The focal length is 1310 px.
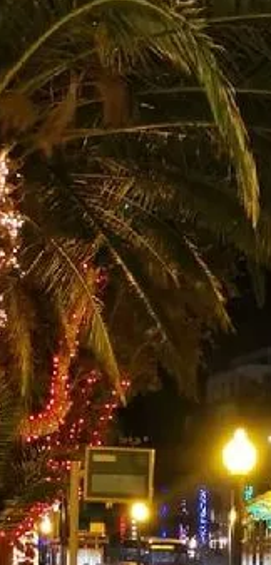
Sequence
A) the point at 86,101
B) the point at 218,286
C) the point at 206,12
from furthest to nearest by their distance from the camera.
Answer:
the point at 218,286
the point at 86,101
the point at 206,12

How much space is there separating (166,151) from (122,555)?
5745cm

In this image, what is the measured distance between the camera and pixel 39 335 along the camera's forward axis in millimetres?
18478

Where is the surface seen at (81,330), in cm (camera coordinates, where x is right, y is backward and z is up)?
(-72, -1733, -63)

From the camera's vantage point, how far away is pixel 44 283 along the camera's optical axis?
48.5 feet

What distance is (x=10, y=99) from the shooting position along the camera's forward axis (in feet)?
33.4

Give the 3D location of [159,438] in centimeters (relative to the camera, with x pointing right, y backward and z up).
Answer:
(74, -3995, -481)

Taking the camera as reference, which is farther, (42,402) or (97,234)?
(42,402)

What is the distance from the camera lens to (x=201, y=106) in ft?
38.6

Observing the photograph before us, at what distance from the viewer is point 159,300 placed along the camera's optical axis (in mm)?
17113

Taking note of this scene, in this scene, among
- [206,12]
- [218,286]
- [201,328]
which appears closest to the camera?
[206,12]

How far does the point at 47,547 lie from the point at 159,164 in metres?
43.2

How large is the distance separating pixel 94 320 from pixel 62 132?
14.4ft

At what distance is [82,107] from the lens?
471 inches

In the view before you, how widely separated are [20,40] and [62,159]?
6.80ft

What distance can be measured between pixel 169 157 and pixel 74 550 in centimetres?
409

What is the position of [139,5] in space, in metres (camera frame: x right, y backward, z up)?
(0.03, -8.31, 1.72)

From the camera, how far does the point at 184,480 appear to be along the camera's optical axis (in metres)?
47.8

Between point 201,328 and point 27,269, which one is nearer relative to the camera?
point 27,269

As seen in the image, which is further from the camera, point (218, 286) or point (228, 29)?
point (218, 286)

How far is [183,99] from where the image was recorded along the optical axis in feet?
39.0

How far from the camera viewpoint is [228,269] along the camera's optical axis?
725 inches

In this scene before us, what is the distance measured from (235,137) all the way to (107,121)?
387 centimetres
